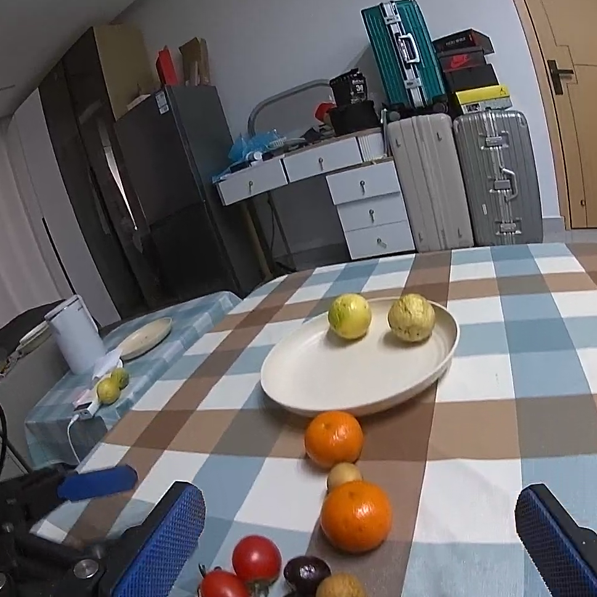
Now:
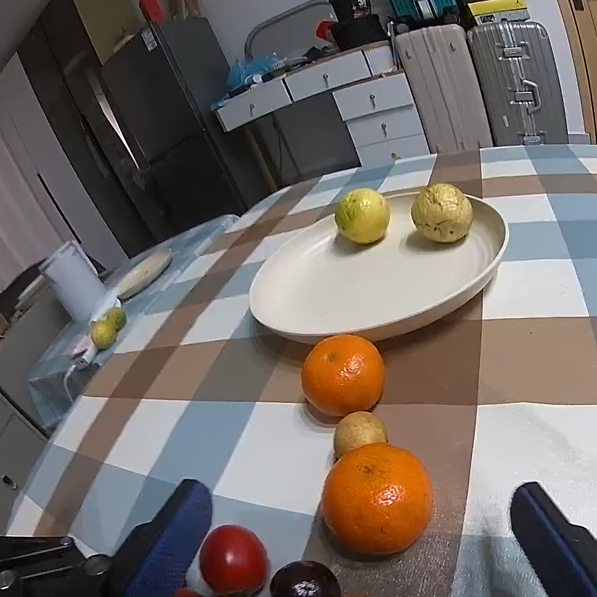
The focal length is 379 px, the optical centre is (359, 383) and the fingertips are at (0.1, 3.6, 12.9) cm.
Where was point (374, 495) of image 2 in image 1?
[356, 508]
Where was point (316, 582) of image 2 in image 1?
[316, 567]
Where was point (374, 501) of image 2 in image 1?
[355, 511]
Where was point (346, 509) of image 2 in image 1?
[337, 518]
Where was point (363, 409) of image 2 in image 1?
[348, 461]
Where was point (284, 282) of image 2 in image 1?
[288, 368]
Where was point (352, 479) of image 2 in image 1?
[342, 499]
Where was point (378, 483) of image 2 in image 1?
[359, 501]
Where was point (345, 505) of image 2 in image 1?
[336, 515]
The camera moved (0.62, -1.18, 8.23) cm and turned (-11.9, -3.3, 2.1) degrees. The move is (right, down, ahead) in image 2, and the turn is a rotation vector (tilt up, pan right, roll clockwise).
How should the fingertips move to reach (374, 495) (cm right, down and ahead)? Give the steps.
Same point in image 1: (356, 508)
Lens distortion: small
Corrected for the turn = (356, 508) rotated by (11.9, 3.3, -2.1) degrees = (381, 425)
Shift in y = 425 - 495 = -70 px
Pixels from centre = 425 - 383 = 42 px
Depth = (focal length · move down - pixels from centre · move ahead) / shift = (379 · (-1.18) - 42 · 8.23) / (-70) = (-447.22 - 345.66) / (-70) = -792.88 / (-70) = 11.3 cm
Right of the camera = (x - centre x) · depth / focal length = (374 - 359) · 11.3 / 379 = 0.4 cm
Down from the camera = (y - centre y) · depth / focal length = (495 - 383) · 11.3 / 379 = 3.3 cm
From the fingertips = (right, down, depth) - fingertips = (0.4, 3.3, 11.3) - (0.1, 3.6, 12.9) = (0.3, -0.3, -1.6) cm
Between the fingers? yes
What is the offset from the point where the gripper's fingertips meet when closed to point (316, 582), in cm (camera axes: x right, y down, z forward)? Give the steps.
Same point in image 1: (316, 567)
Lens distortion: significant, but it mostly cancels in the depth
Corrected for the turn = (316, 567) rotated by (11.9, 3.3, -2.1) degrees = (345, 478)
Shift in y = 478 - 582 = -104 px
Pixels from centre = 478 - 383 = 95 px
Depth = (focal length · move down - pixels from centre · move ahead) / shift = (379 · (-1.18) - 95 · 8.23) / (-104) = (-447.22 - 781.85) / (-104) = -1229.07 / (-104) = 11.8 cm
Right of the camera ≈ -1.5 cm
Down from the camera ≈ 6.9 cm
From the fingertips = (right, down, depth) - fingertips = (-1.5, 6.9, 11.8) - (0.1, 3.6, 12.9) = (-1.6, 3.3, -1.1) cm
Between the fingers? no
